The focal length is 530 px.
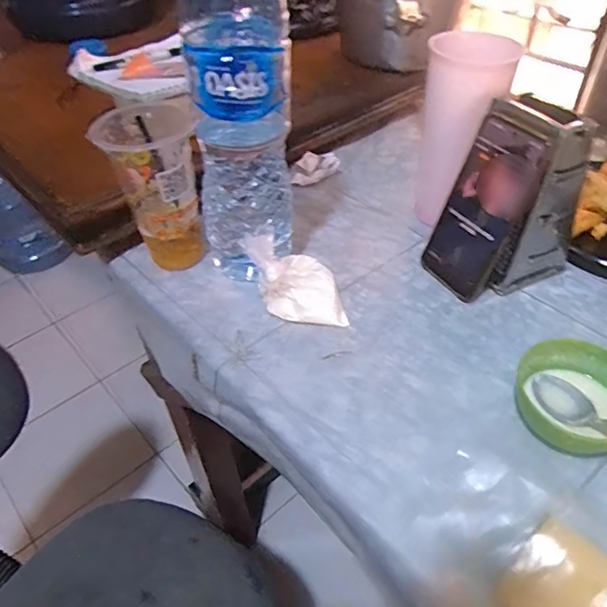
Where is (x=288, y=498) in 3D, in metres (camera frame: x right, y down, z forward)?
(-0.032, 0.432, 1.178)

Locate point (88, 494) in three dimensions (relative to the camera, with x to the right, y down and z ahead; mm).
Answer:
(-493, 438, 1214)

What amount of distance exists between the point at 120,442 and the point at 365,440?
40.77 inches

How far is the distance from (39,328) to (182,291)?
4.328 feet

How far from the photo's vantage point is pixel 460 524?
364 mm

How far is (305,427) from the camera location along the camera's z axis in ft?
1.444

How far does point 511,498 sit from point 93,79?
0.601m

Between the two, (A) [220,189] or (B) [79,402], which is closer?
(A) [220,189]

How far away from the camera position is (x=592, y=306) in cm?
52.2

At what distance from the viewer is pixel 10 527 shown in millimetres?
1210

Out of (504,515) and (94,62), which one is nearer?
(504,515)

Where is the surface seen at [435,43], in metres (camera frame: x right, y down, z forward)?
(0.126, -0.249, 0.508)

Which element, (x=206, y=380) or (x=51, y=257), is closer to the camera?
(x=206, y=380)

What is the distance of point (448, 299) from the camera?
539 millimetres

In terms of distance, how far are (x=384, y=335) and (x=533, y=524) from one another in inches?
8.04

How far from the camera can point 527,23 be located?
75.9cm

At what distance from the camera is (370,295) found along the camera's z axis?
547mm

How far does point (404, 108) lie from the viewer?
2.544 feet

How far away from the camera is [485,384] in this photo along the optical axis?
461mm

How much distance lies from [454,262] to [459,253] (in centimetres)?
1.1

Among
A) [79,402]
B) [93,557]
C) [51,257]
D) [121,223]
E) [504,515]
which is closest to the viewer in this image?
[504,515]

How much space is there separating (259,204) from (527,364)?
0.907 ft

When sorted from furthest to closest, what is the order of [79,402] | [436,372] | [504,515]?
1. [79,402]
2. [436,372]
3. [504,515]
